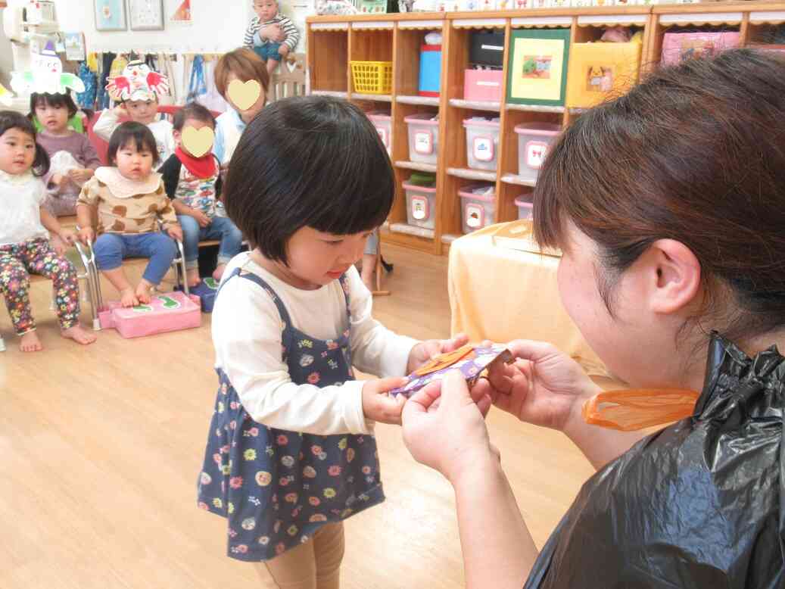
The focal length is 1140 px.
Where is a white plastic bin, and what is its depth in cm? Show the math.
Pixel: (534, 146)
Endpoints: (524, 176), (543, 123)
Size in the image = sqrt((543 - 524)^2 + (176 - 123)^2) = 56 px
True size: about 20.3 cm
Depth = focal length * true size / size in the image = 1140 * 20.3 / 56 = 413.2 cm
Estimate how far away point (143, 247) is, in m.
3.65
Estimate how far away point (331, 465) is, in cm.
208.0
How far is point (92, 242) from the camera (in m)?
3.62
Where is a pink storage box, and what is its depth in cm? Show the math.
Pixel: (153, 315)
Endpoints: (101, 322), (200, 310)
Size in the image = sqrt((200 - 101)^2 + (322 - 310)^2) = 100 px
True size: about 31.6 cm
Depth = focal length * true size / size in the image = 1140 * 31.6 / 100 = 360.2 cm
